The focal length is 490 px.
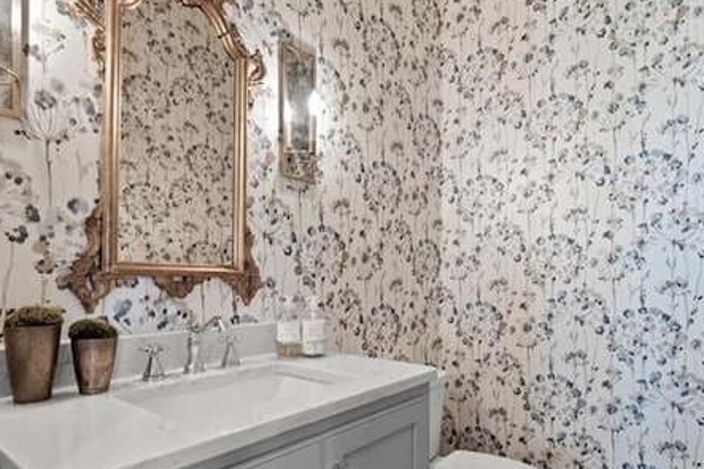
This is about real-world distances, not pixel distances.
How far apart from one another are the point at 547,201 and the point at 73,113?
1657 mm

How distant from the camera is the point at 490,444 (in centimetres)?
208

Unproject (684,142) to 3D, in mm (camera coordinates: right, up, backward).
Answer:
(1194, 330, -1658)

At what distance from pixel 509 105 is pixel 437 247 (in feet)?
2.37

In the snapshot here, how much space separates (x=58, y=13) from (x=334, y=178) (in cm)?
93

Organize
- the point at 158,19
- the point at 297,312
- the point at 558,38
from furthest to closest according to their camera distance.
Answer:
the point at 558,38 → the point at 297,312 → the point at 158,19

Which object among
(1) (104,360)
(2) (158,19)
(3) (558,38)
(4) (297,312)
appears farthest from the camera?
(3) (558,38)

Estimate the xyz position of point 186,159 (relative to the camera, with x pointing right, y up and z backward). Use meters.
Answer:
(-0.46, 0.21, -1.44)

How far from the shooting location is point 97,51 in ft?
4.20

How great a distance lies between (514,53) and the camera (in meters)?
2.14

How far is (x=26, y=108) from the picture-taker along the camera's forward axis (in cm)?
117

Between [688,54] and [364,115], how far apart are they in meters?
1.21

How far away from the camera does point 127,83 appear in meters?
1.34

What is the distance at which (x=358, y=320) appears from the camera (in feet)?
6.29

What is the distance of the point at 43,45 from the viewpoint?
120 cm

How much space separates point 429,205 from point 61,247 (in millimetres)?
1536

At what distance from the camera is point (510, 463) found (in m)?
1.69

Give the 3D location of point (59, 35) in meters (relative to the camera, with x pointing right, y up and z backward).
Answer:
(-0.67, 0.45, -1.23)

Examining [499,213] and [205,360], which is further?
[499,213]

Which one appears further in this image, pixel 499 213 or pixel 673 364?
pixel 499 213

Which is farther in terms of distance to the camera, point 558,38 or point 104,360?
point 558,38

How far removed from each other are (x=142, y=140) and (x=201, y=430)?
0.83 m

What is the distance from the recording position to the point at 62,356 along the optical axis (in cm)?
115
